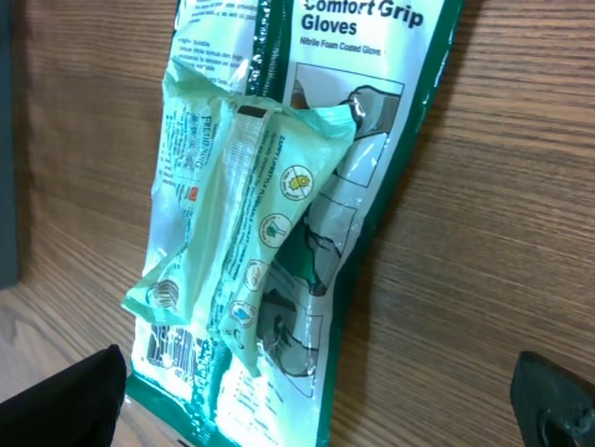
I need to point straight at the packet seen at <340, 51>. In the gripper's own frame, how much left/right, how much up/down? right by 8 millimetres; up by 67 millimetres
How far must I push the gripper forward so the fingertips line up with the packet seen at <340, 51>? 92 millimetres
